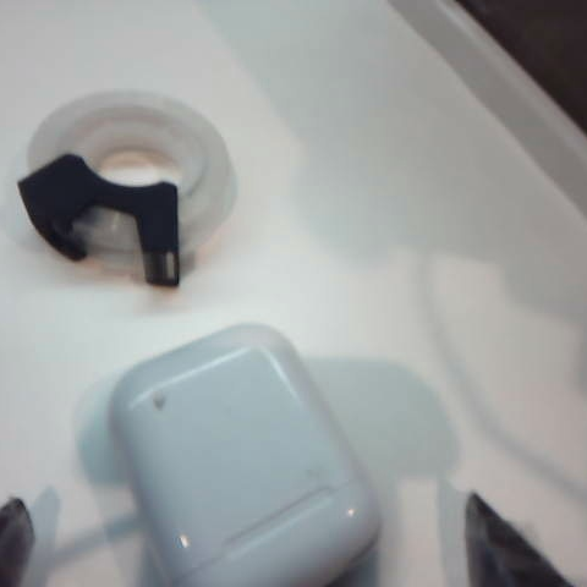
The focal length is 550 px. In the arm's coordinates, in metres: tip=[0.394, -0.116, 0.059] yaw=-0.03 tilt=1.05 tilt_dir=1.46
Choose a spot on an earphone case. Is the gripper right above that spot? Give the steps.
Earphone case: pixel (241, 465)
Going straight down, the gripper lands at: (243, 522)
Offset right in the image ≈ 0.000 m
Offset up in the image ≈ 0.010 m
Image right, in the arm's axes = (cos(yaw), sin(yaw)) = (cos(-0.03), sin(-0.03)) = (1.000, -0.030)
Image up, in the arm's axes = (-sin(yaw), cos(yaw)) = (0.030, 1.000)
Move = offset right * image right + offset up * image up = 0.000 * (1.000, -0.030) + 0.010 * (0.030, 1.000) = (0.000, 0.010) m
New position = tip + move = (0.394, -0.116) + (0.000, 0.010) = (0.394, -0.106) m
Length of the move = sqrt(0.000^2 + 0.010^2) = 0.010 m
Lined up (within 0.02 m)? 0.010 < 0.02, so yes
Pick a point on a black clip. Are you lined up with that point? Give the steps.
Black clip: pixel (129, 201)
Going straight down, the gripper lands at: (243, 522)
Offset right in the image ≈ -0.032 m
Offset up in the image ≈ 0.069 m
Image right, in the arm's axes = (cos(yaw), sin(yaw)) = (cos(-0.03), sin(-0.03)) = (1.000, -0.030)
Image up, in the arm's axes = (-sin(yaw), cos(yaw)) = (0.030, 1.000)
Move = offset right * image right + offset up * image up = -0.032 * (1.000, -0.030) + 0.069 * (0.030, 1.000) = (-0.030, 0.070) m
New position = tip + move = (0.394, -0.116) + (-0.030, 0.070) = (0.364, -0.046) m
Length of the move = sqrt((-0.030)^2 + 0.070^2) = 0.076 m
Lined up (within 0.02 m)? 0.076 >= 0.02, so no
